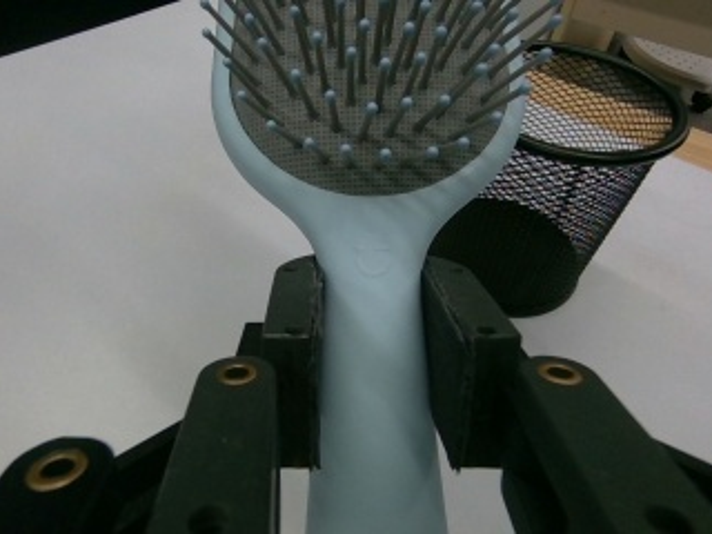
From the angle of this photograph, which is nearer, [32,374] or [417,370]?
[417,370]

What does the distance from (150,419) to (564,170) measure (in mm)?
188

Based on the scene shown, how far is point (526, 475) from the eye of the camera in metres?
0.066

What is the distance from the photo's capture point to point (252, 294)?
242 millimetres

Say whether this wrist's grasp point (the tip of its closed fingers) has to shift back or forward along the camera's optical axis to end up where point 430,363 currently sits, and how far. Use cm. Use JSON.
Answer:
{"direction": "back", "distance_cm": 3.1}

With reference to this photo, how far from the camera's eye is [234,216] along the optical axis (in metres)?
0.279

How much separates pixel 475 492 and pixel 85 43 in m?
0.468

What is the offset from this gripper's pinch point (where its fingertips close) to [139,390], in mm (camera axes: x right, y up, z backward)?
(-95, -47, -90)

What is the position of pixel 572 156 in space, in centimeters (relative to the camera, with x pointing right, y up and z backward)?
(7.5, 3.8, -17.2)

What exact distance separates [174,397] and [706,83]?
1.926 metres

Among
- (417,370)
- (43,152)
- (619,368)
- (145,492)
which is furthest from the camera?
(43,152)

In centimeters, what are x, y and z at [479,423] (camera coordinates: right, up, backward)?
(1.8, -2.2, -7.0)

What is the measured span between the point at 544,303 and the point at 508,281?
25 mm

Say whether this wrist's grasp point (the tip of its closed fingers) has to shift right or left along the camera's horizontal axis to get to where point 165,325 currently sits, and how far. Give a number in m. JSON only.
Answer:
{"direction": "left", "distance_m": 0.093}

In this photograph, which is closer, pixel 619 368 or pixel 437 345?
pixel 437 345

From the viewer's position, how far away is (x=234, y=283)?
24.5 centimetres

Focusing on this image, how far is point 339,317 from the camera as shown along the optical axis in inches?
3.19

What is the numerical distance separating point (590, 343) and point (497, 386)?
0.190m

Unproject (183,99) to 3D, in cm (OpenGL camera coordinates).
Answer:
(-13.3, 12.9, -36.4)

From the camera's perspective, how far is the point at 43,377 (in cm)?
20.3

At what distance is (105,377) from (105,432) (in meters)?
0.026

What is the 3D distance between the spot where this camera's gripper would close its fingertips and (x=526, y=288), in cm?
14.2

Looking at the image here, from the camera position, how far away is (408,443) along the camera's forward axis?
78 millimetres

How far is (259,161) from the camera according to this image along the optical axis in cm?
8.7

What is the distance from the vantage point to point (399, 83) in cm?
8.0

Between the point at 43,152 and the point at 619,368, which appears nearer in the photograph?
the point at 619,368

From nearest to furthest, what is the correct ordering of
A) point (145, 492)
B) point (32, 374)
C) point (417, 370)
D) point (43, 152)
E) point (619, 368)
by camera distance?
point (145, 492), point (417, 370), point (32, 374), point (619, 368), point (43, 152)
